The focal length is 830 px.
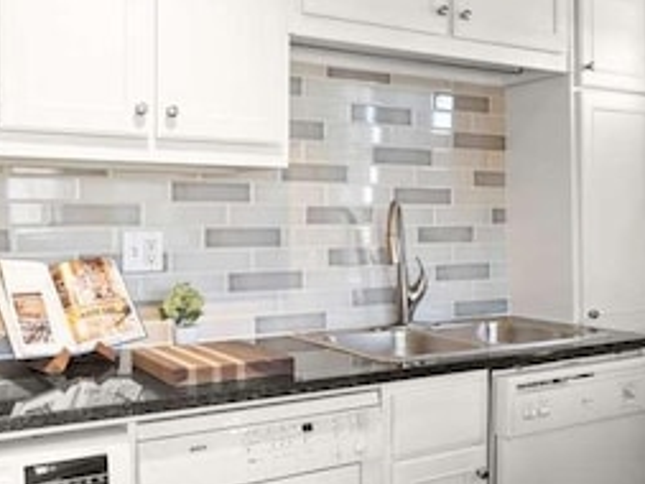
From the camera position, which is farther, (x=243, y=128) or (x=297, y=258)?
(x=297, y=258)

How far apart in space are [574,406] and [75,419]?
1.46 m

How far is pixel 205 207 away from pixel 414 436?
3.00 feet

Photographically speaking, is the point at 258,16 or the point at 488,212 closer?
the point at 258,16

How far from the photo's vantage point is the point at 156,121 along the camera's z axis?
2.06 m

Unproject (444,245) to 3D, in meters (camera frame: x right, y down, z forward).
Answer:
(0.44, 0.01, 2.99)

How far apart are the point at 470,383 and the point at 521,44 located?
3.78 ft

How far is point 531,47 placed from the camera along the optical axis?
2.72 m

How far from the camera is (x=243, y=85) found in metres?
2.18

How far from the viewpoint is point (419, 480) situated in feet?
6.98

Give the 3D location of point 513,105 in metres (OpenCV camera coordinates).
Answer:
(0.71, -0.51, 3.09)

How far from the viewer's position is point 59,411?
160 centimetres

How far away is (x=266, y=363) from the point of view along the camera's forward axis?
196 centimetres

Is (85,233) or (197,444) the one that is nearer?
(197,444)

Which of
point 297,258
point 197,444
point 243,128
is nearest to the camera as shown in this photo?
point 197,444

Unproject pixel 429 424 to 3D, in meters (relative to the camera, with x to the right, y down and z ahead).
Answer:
(0.27, 0.47, 2.14)

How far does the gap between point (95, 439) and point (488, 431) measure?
1.10 m

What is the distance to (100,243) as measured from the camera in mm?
2312

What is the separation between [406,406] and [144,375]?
0.65 m

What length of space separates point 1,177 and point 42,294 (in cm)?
34

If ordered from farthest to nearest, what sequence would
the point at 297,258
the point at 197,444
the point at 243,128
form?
the point at 297,258, the point at 243,128, the point at 197,444

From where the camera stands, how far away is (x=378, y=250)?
9.27ft

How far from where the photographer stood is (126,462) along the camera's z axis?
168cm
